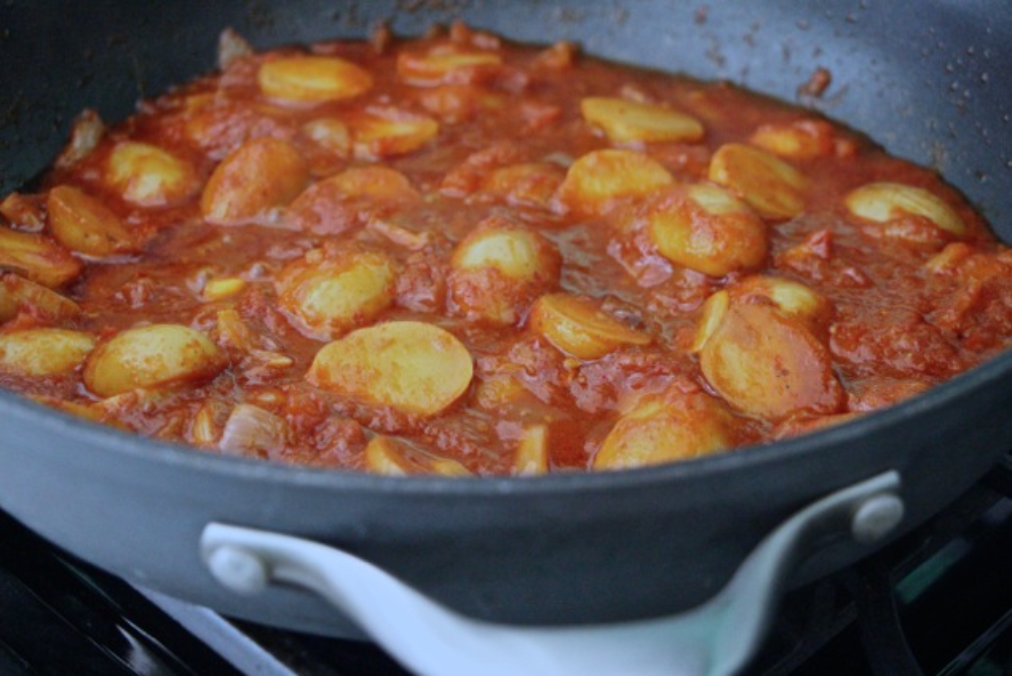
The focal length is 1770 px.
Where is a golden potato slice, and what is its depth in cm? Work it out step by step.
Pixel: (396, 366)
Edge pixels: (313, 363), (473, 369)
Span in the image = sqrt((473 - 313)^2 + (369 - 363)^2) = 160 px
True span: about 4.3 cm
Depth = focal length * true span / span in the image = 1770 * 4.3 / 160 = 47.6 cm
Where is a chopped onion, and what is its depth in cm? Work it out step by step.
Pixel: (253, 432)
Edge pixels: (222, 432), (286, 432)
Span in the image = 286 - 222 = 64 px
True span: about 1.6 cm
Depth = focal length * true span / span in the image = 1770 * 1.6 / 64 = 44.2 cm
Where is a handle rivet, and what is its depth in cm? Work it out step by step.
Pixel: (238, 569)
Edge pixels: (208, 555), (267, 582)
Span in the image = sqrt((267 - 208)^2 + (582 - 555)^2) = 65 px
True span: about 1.3 cm
Depth = focal length * true span / span in the image = 1770 * 1.3 / 65 = 35.4 cm
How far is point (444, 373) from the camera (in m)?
0.479
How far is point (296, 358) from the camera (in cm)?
49.0
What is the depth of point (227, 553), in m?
0.356
